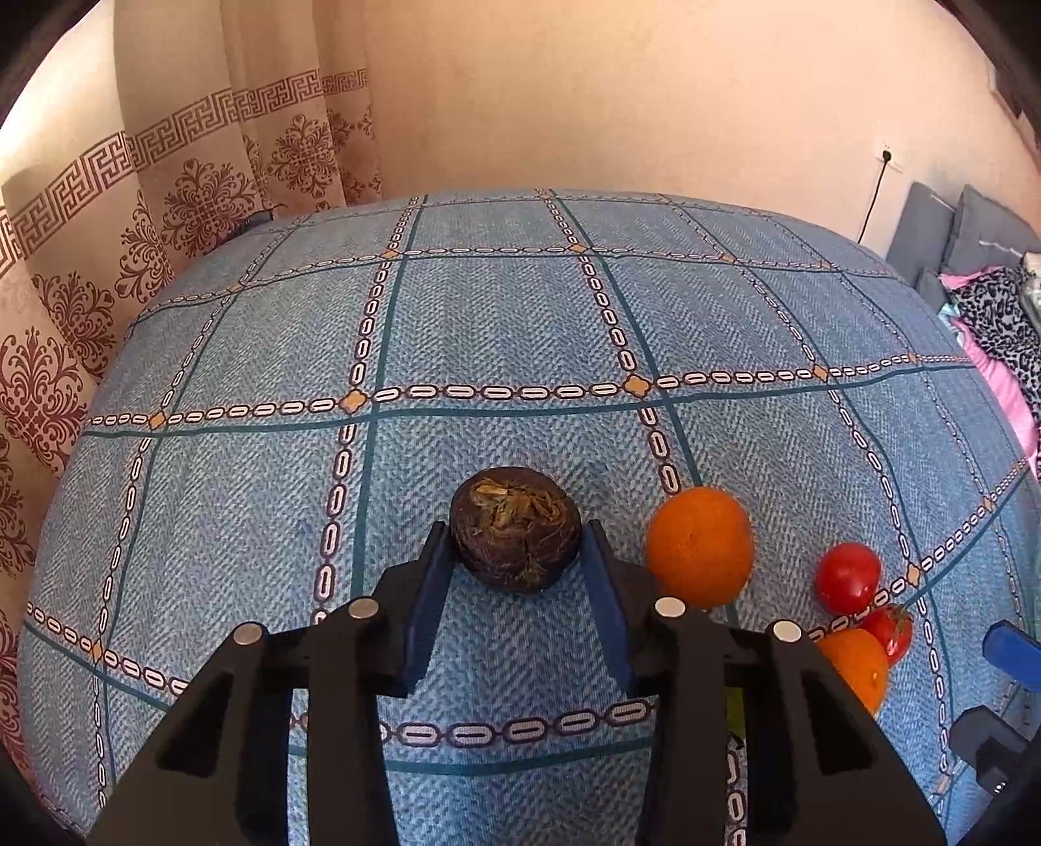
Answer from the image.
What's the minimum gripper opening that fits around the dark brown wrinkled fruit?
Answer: 40 mm
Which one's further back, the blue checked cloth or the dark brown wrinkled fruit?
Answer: The blue checked cloth
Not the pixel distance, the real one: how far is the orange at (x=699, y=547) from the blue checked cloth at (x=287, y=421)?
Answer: 169 mm
